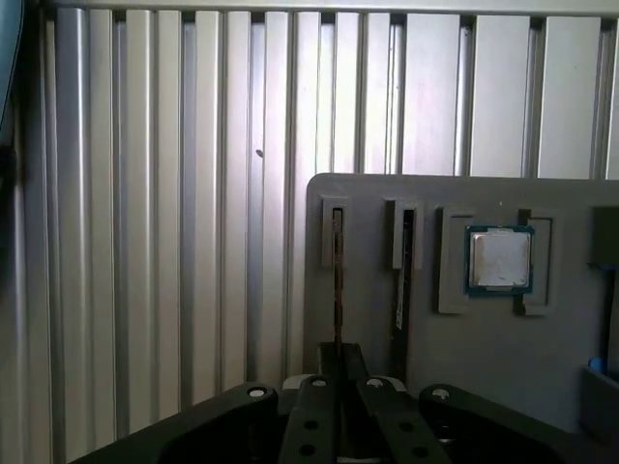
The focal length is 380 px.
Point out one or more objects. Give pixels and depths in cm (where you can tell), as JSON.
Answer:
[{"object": "ram", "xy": [337, 281]}, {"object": "fixture plate", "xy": [368, 194], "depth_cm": 21.2}, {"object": "ribbed metal table", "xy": [174, 242], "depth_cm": 22.2}]

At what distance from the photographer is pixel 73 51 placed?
217mm

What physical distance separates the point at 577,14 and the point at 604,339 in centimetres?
18.5

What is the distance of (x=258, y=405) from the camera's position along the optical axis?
0.331 feet

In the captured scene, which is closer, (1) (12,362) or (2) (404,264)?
(2) (404,264)

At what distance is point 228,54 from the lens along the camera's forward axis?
8.51 inches

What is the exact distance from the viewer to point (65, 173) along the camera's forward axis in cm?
22.1

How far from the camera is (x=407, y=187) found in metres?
0.212

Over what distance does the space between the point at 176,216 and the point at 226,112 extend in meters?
0.066

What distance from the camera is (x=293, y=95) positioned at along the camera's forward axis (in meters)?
0.217

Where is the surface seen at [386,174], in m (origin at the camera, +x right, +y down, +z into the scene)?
(0.043, -0.034, 0.214)

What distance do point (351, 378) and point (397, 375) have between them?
101 millimetres

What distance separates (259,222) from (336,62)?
3.97 inches

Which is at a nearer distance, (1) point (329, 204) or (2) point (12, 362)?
(1) point (329, 204)

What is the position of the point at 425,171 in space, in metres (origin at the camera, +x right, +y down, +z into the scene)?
(0.066, -0.037, 0.217)

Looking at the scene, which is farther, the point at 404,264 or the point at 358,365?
the point at 404,264

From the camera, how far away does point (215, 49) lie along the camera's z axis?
0.216 meters

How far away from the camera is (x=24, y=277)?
22.5 cm
